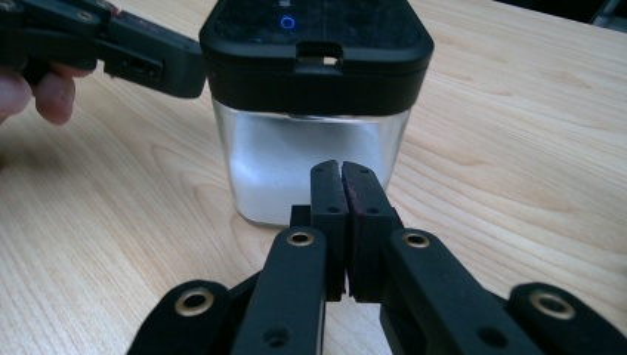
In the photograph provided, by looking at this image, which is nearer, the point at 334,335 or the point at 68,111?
the point at 334,335

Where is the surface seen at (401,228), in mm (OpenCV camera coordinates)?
(21, 12, 77)

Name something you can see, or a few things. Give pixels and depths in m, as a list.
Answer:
- container (315, 111): 0.101 m

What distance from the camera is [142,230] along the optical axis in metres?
0.149

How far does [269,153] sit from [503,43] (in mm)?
316

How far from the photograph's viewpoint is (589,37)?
0.342 m

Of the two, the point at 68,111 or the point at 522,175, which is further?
the point at 522,175

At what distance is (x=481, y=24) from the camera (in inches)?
14.05

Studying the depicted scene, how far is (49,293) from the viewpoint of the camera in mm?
126

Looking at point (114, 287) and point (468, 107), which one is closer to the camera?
point (114, 287)

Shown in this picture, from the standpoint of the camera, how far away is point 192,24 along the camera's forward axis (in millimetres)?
325

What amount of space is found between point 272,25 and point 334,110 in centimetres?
3.3

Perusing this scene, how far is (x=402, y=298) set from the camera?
0.067 meters

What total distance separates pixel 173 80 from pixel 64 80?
0.222 feet

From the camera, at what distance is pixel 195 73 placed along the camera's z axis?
0.464 ft

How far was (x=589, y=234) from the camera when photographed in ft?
0.518

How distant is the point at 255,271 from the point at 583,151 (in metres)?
0.217

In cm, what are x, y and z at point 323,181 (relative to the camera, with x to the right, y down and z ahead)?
(0.3, 0.1, 9.2)
